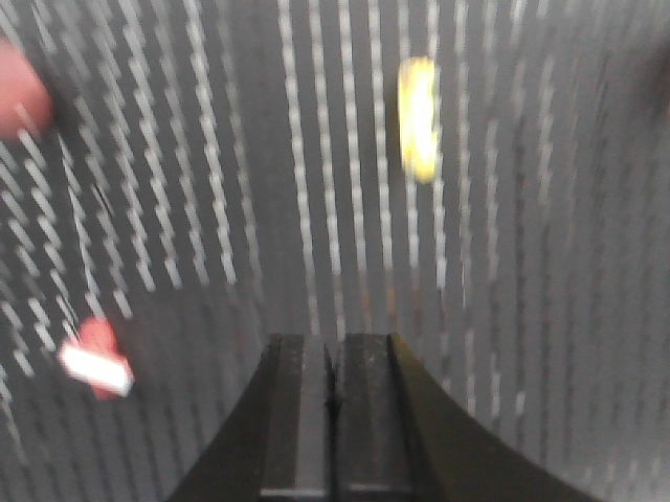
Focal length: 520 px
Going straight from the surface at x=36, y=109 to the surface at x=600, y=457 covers 404 mm.
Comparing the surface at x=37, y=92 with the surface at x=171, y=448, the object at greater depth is the surface at x=171, y=448.
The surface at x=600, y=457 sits 351 mm from the camera.
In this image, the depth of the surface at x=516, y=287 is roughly 317 mm.
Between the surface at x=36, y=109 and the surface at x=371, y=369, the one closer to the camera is the surface at x=371, y=369.
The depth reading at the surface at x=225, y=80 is 275 mm.
